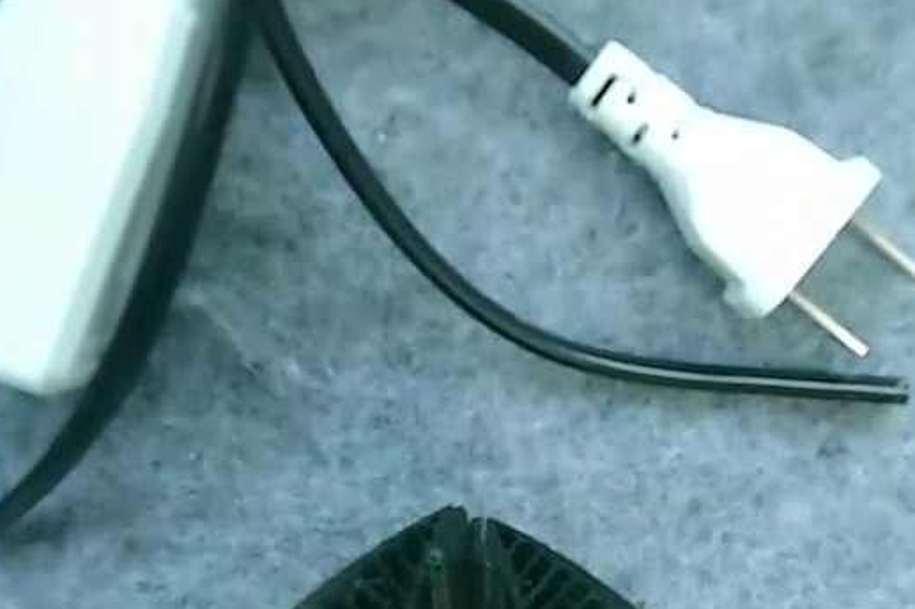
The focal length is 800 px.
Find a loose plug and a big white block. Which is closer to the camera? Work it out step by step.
Loose plug: pixel (737, 186), depth ≈ 11.5 cm
Big white block: pixel (53, 160), depth ≈ 9.5 cm
Comparison: 9.5 < 11.5
Closer: big white block
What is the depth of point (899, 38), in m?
0.122
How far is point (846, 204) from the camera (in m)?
0.114
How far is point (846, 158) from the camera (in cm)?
12.5
